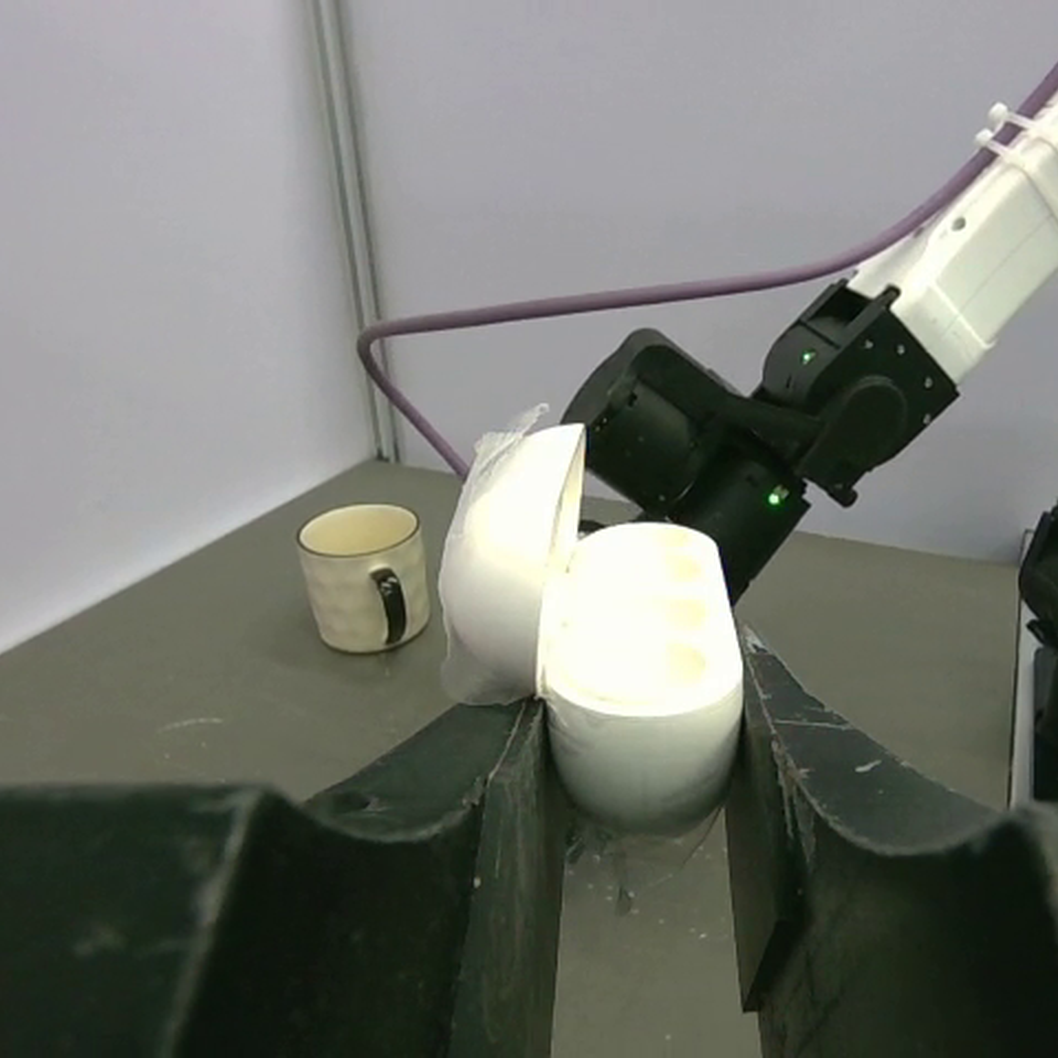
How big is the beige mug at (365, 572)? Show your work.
Physical span ≈ 11.5 cm
Opposite edges: (354, 505), (378, 651)
Span in the image = √((378 - 354)² + (651 - 505)²) = 148 px
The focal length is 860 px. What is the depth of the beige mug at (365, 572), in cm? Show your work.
Depth = focal length · physical span / span in the image = 860 · 11.5 / 148 = 66.8 cm
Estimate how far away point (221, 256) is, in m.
0.811
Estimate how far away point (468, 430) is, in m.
1.017
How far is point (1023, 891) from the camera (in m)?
0.032
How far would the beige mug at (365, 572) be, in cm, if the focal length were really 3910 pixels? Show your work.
Depth = focal length · physical span / span in the image = 3910 · 11.5 / 148 = 303.8 cm
